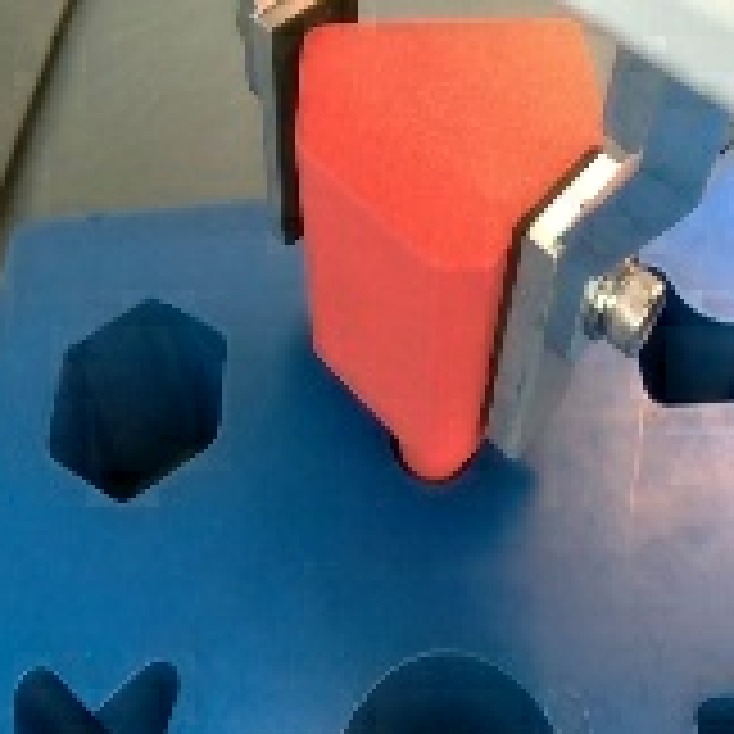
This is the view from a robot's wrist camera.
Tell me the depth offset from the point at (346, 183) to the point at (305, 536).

About 0.022 m.

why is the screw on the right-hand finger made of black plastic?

it isn't black plastic, the screw is shiny silver metal.

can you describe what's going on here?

a gripper is holding a red block over a blue board that has variously shaped holes cut into it. the block's lower end is at one of the openings, and other holes around it are empty.

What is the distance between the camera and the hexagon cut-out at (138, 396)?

About 0.189 m.

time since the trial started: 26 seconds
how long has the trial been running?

26 seconds

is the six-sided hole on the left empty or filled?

it's empty, with nothing sitting in it.

